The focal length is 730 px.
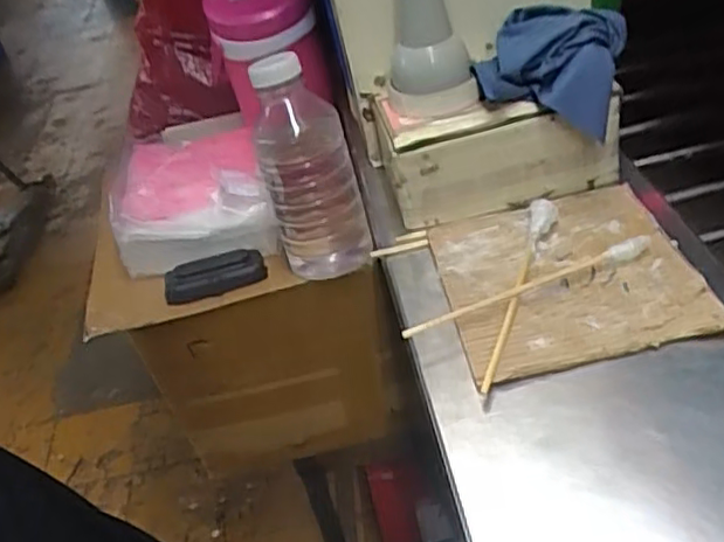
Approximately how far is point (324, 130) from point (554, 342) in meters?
0.34

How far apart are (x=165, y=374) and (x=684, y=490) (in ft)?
1.90

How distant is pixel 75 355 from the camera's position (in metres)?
2.07

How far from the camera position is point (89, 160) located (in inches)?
107.91

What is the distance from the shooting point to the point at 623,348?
507 mm

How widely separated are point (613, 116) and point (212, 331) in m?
0.45

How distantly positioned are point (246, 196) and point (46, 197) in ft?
7.00

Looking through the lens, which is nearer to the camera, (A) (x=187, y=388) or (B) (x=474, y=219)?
(B) (x=474, y=219)

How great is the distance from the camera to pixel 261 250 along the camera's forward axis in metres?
0.82

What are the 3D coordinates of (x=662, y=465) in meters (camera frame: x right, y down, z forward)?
(0.176, 0.114, 0.435)

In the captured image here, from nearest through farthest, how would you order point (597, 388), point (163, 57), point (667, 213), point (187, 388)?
point (597, 388), point (667, 213), point (187, 388), point (163, 57)

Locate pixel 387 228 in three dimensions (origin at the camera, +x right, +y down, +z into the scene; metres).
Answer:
(0.027, -0.045, 0.779)

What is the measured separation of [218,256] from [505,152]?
0.33 meters

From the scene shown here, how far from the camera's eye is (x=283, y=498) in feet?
4.78

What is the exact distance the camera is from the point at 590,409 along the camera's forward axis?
47.3 cm

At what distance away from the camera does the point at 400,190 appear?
631 mm

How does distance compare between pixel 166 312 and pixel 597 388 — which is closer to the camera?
pixel 597 388

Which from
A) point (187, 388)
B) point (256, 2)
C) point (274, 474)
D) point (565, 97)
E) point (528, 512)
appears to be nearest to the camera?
point (528, 512)

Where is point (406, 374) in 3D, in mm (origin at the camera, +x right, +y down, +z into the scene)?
(54, 127, 898)

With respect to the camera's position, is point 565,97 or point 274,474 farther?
point 274,474

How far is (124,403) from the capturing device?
1.80 m

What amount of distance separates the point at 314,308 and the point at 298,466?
0.32 metres

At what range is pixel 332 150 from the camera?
0.73 metres
